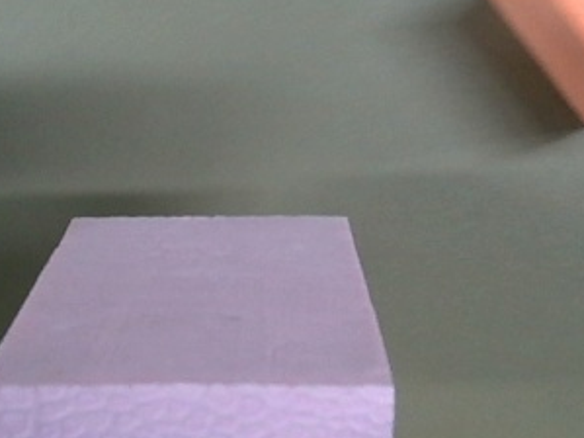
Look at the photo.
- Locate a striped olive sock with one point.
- This image doesn't seem to have a striped olive sock in it.
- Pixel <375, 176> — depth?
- Roughly 25.5 cm.
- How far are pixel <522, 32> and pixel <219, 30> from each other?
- I get 9.5 cm.
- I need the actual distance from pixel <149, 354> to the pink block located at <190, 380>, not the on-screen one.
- Just about 1.0 cm.
